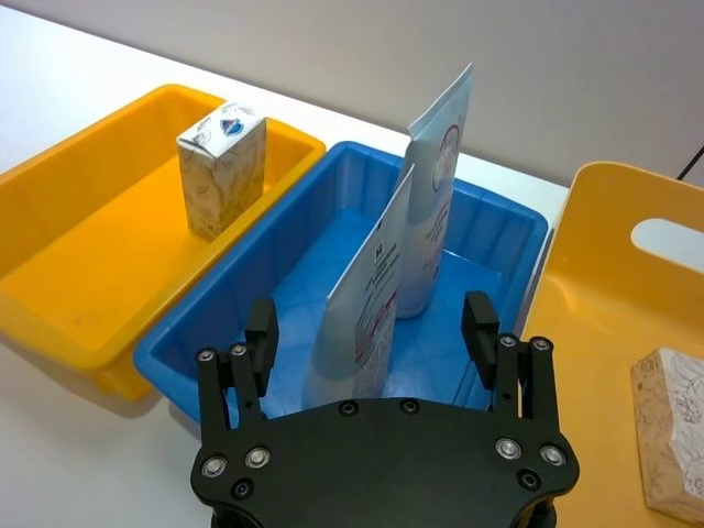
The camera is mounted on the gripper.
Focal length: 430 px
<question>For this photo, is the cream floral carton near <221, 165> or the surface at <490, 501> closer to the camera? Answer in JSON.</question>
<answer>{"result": "surface at <490, 501>"}</answer>
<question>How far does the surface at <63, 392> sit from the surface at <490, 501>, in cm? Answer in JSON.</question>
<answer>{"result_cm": 29.4}</answer>
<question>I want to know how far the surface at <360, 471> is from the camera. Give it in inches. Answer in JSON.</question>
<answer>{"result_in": 4.1}</answer>
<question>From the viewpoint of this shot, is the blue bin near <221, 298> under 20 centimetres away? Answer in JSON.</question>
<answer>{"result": false}</answer>
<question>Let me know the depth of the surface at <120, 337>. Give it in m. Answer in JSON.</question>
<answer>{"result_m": 0.231}</answer>
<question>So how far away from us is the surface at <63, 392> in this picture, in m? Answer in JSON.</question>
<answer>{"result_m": 0.284}</answer>
